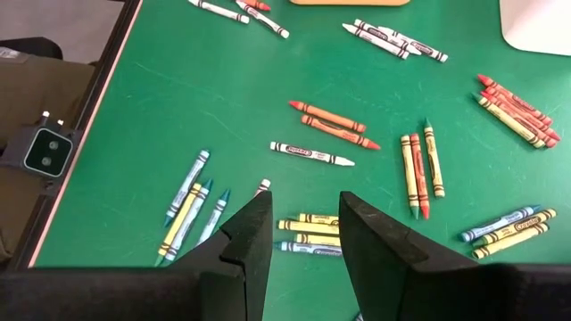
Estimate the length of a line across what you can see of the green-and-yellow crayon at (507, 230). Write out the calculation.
True span ≈ 8.9 cm
Edge pixels: (474, 245), (554, 211)
Span in the image = √((554 − 474)² + (245 − 211)²) = 87 px
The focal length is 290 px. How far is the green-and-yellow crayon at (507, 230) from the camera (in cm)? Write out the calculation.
Depth = focal length × true span ÷ span in the image = 290 × 8.9 ÷ 87 = 29.7 cm
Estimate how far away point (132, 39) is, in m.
0.384
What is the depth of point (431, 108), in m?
0.336
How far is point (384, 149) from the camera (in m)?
0.320
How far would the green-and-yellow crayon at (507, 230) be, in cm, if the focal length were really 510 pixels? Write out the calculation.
Depth = focal length × true span ÷ span in the image = 510 × 8.9 ÷ 87 = 52.2 cm
